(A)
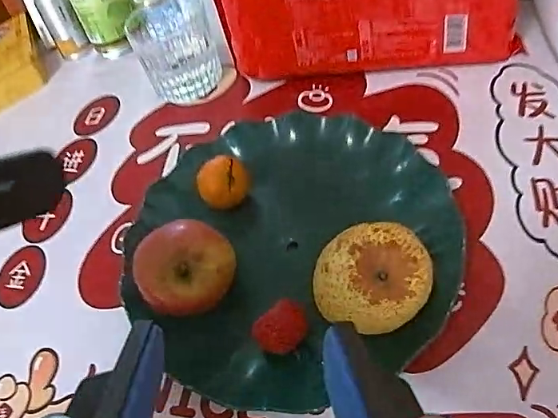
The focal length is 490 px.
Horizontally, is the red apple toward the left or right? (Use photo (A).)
Left.

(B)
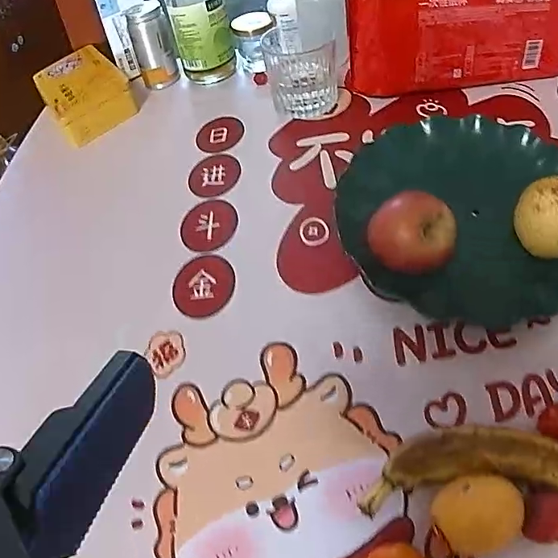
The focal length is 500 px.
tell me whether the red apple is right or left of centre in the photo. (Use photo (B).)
Right.

